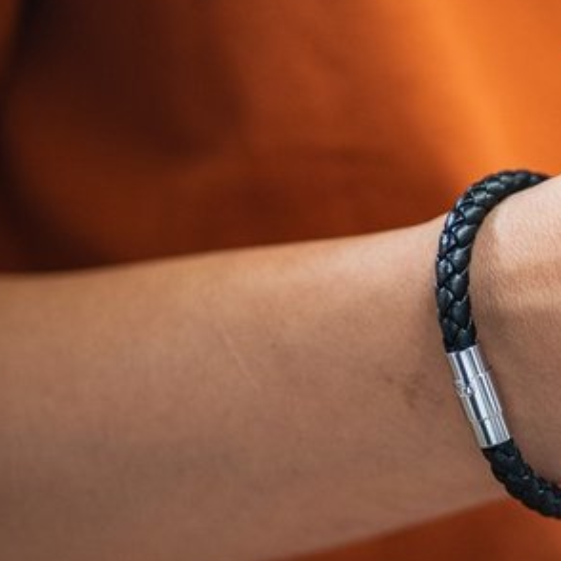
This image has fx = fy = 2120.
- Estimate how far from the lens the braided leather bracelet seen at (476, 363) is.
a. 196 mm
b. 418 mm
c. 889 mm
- b
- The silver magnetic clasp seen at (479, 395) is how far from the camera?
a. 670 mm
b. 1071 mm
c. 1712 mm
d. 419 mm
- d
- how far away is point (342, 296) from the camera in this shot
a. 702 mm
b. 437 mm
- b
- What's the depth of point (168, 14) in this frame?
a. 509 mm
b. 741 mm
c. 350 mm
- a
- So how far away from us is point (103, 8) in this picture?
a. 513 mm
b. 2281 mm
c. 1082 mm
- a
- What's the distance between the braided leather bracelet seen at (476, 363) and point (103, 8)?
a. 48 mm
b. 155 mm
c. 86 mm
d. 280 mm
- b
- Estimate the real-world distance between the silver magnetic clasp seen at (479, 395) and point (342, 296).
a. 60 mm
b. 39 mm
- b
